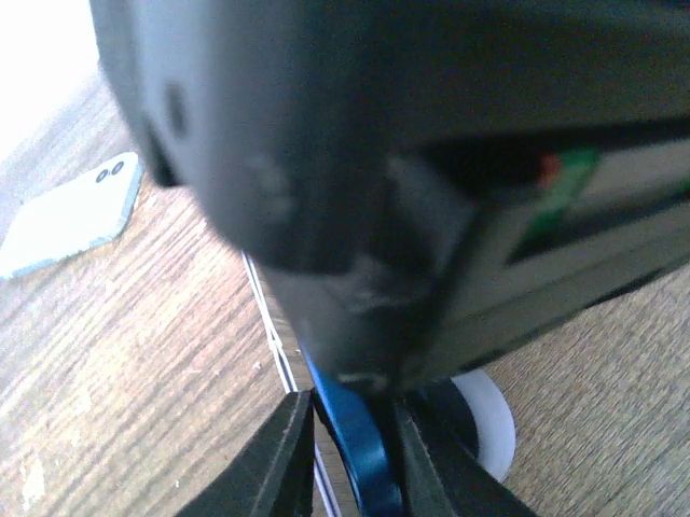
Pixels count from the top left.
Measured from the camera, the farther of the surface at (421, 421) and the surface at (183, 368) is the surface at (183, 368).
The camera's distance to the surface at (108, 262) comes out to 11.1 inches.
Taking depth into account, the surface at (602, 469) and the surface at (112, 171) are 13.5 inches apart.
The vector from the surface at (92, 243) to the surface at (183, 368) has a length of 5.9 inches.
Of the two, the surface at (292, 449) and the surface at (602, 469), the one nearest the camera is the surface at (292, 449).
distance from the surface at (108, 262) to the surface at (421, 421) is roughly 10.8 inches
From the viewpoint of this photo, the surface at (92, 243) is 11.6 inches away.
The depth of the surface at (112, 171) is 12.4 inches.
